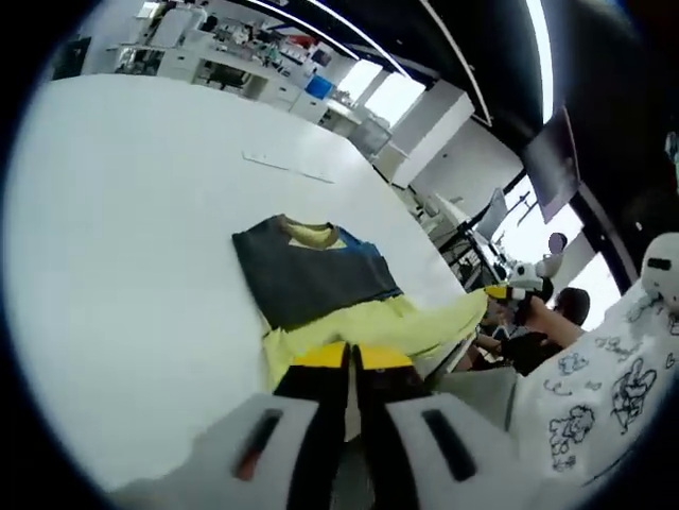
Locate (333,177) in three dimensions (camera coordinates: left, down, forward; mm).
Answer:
(53, -233, 717)

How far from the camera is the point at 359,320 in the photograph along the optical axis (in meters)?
0.35

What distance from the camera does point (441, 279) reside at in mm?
719

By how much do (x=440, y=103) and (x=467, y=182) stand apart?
185.5 centimetres

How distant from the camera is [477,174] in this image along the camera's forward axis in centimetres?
425.2

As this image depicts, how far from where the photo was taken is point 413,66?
3.97 m

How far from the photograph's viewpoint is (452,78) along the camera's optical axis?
10.624ft

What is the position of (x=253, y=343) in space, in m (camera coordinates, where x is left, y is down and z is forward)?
(0.114, 0.113, 0.230)

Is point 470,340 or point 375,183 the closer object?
point 470,340

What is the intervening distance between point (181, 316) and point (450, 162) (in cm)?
554.7

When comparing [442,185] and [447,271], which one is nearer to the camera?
[447,271]

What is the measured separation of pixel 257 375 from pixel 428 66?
18.361 ft

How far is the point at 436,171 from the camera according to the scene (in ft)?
15.89

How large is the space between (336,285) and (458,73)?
4.66m

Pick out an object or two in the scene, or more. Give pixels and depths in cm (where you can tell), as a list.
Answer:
- white table (127, 213)
- thin pale strip (286, 166): 57.2 cm

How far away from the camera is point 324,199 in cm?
57.7

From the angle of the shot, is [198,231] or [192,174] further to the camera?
[192,174]

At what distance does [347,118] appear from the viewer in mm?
2648
